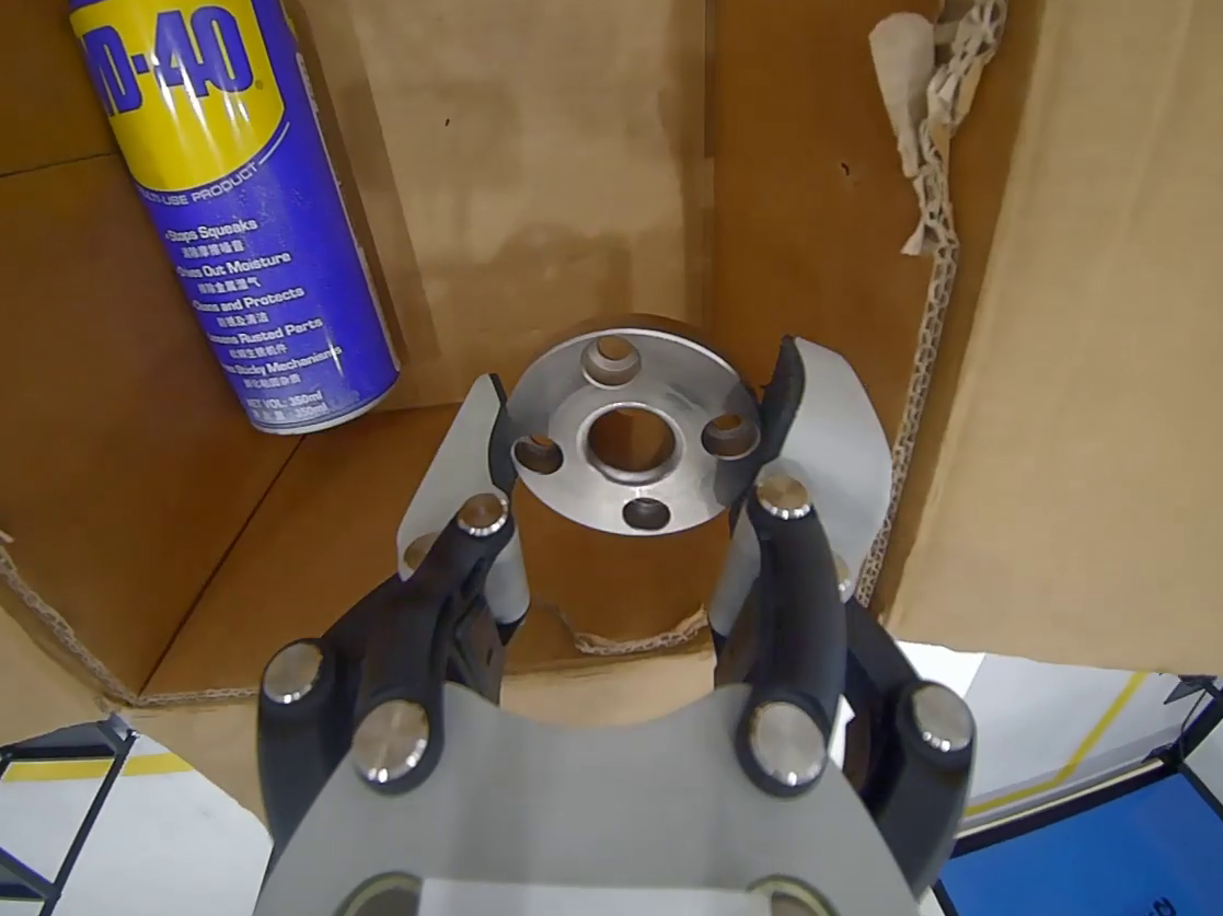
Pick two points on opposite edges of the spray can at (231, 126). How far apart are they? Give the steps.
Real span ≈ 6.2 cm
Edge pixels: (128, 167), (312, 94)
Apparent span = √((312 - 128)² + (167 - 94)²) = 198 px
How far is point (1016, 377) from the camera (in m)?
0.107
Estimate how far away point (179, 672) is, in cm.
16.0
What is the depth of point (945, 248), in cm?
10.6
